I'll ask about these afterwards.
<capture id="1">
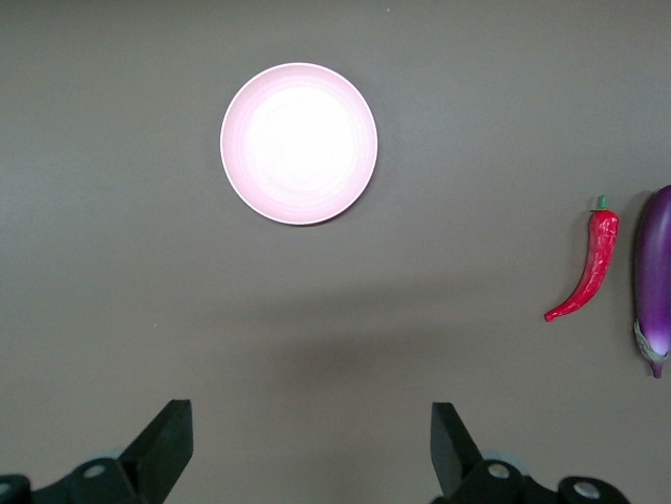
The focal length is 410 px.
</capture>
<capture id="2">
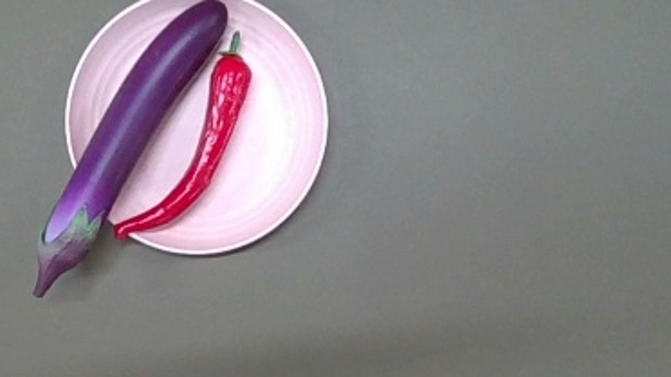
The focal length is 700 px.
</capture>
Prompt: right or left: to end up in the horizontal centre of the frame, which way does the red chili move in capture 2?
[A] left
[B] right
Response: B

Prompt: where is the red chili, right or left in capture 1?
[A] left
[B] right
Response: B

